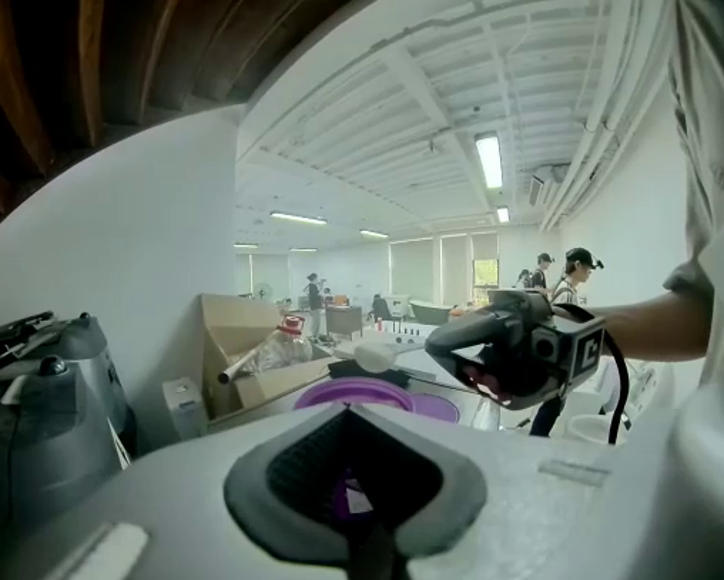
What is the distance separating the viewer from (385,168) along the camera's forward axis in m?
2.62

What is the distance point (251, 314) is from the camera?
4.234 ft

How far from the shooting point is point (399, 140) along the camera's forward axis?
6.558ft

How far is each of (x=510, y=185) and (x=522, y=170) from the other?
452 mm

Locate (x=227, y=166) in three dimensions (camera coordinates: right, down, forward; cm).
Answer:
(-90.6, -86.6, 120.1)

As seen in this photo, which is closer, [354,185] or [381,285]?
[354,185]

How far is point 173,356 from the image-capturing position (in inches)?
37.83

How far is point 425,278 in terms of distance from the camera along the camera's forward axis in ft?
14.95

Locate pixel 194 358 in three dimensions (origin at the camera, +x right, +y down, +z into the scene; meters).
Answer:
(-1.029, 0.423, 1.070)

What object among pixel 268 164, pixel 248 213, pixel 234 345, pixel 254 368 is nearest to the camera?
pixel 254 368

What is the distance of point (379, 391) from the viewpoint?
0.33 meters

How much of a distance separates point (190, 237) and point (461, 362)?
145.3 centimetres

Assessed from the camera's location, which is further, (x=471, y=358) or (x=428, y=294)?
(x=428, y=294)

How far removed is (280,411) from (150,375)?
1051 millimetres

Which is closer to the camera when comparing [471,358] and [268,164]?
[471,358]

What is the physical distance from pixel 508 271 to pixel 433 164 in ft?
9.13

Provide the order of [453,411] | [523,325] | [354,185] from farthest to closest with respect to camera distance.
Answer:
[354,185]
[453,411]
[523,325]

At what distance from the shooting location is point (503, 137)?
66.28 inches

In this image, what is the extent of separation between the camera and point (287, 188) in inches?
116.32

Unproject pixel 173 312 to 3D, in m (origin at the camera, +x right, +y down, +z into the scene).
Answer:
(-1.081, 0.126, 0.972)

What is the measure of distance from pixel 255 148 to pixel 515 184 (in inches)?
133.20

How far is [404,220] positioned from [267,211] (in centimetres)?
284.7

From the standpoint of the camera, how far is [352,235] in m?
4.81
